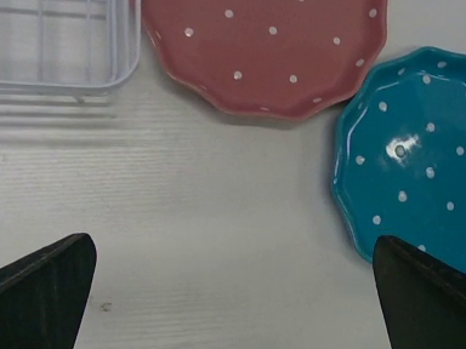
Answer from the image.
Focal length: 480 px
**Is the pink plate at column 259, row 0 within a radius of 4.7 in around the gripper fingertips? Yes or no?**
no

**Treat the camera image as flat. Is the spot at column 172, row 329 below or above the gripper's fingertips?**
below

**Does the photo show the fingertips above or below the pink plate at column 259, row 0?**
below

